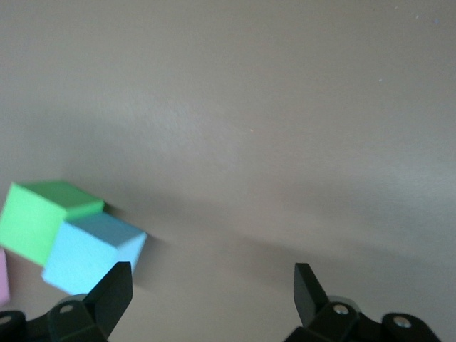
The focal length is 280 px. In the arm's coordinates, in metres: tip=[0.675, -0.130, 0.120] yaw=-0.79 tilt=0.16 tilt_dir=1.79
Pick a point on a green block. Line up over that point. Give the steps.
Green block: at (37, 208)
Spot straight below the gripper: (236, 232)
Gap right in the picture ≈ -0.178 m
Gap up in the picture ≈ 0.033 m
Picture right, in the arm's axes = (cos(yaw), sin(yaw)) = (cos(-0.79), sin(-0.79)) = (0.704, -0.710)
Picture up, in the arm's axes = (-sin(yaw), cos(yaw)) = (0.710, 0.704)
Move = gap right · picture right + gap up · picture up = -0.178 · (0.704, -0.710) + 0.033 · (0.710, 0.704) = (-0.102, 0.150) m
Goal = tip + move = (0.675, -0.130) + (-0.102, 0.150) = (0.573, 0.020) m
Distance to move = √((-0.102)² + 0.150²) = 0.181 m
Lined up before the move (within 0.02 m)? 0.181 ≥ 0.02, so no
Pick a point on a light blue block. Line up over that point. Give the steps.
Light blue block: at (95, 241)
Spot straight below the gripper: (236, 232)
Gap right in the picture ≈ -0.119 m
Gap up in the picture ≈ 0.004 m
Picture right, in the arm's axes = (cos(yaw), sin(yaw)) = (cos(-0.79), sin(-0.79)) = (0.704, -0.710)
Picture up, in the arm's axes = (-sin(yaw), cos(yaw)) = (0.710, 0.704)
Move = gap right · picture right + gap up · picture up = -0.119 · (0.704, -0.710) + 0.004 · (0.710, 0.704) = (-0.081, 0.087) m
Goal = tip + move = (0.675, -0.130) + (-0.081, 0.087) = (0.594, -0.043) m
Distance to move = √((-0.081)² + 0.087²) = 0.119 m
Lined up before the move (within 0.02 m)? 0.119 ≥ 0.02, so no
